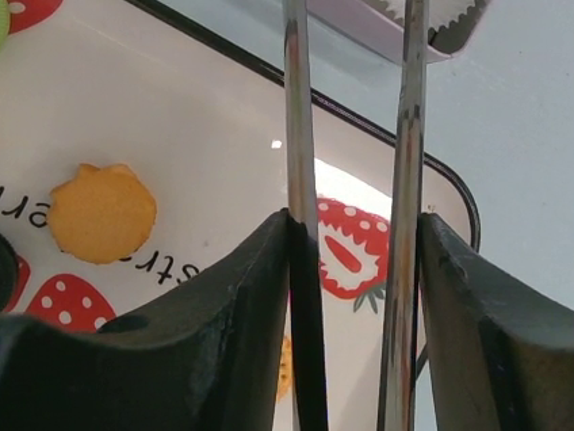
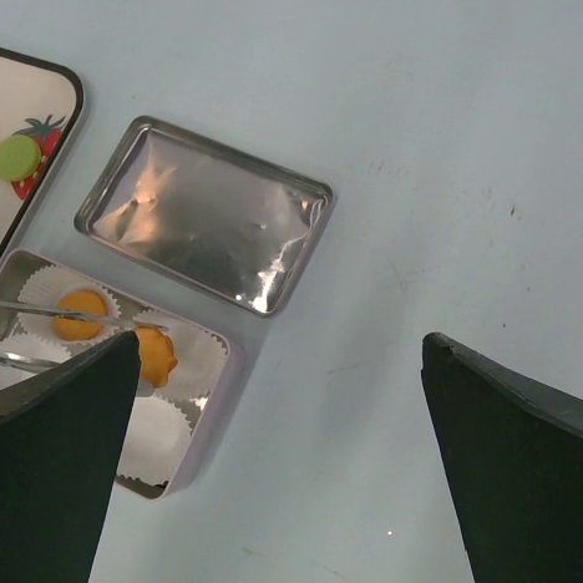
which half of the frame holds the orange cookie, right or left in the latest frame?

Left.

